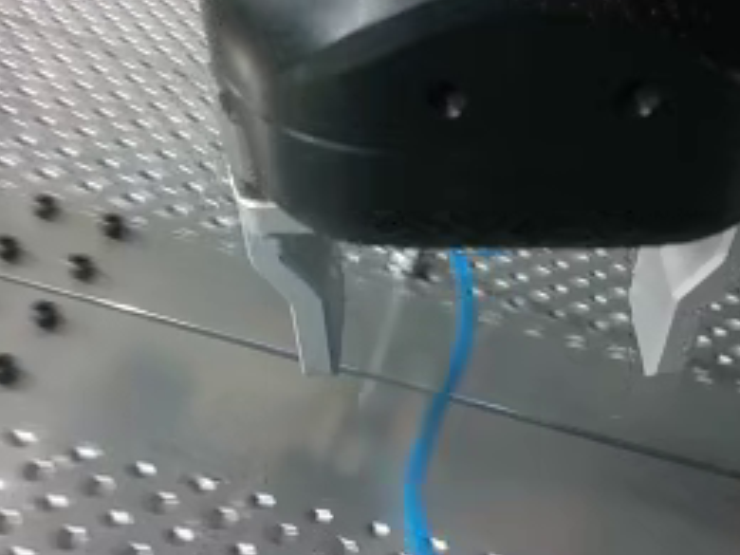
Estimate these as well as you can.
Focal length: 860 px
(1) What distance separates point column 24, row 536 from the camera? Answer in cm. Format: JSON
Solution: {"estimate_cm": 26.1}
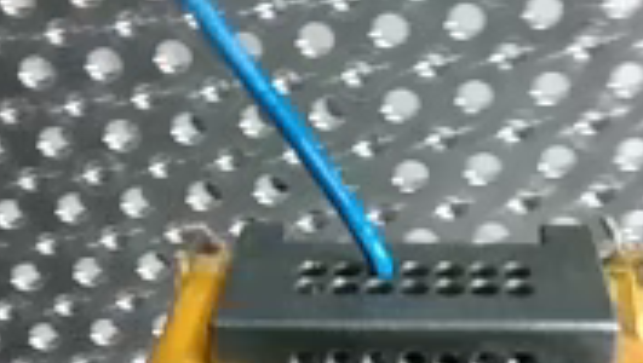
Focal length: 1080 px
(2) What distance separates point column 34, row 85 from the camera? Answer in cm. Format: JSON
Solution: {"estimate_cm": 31.2}
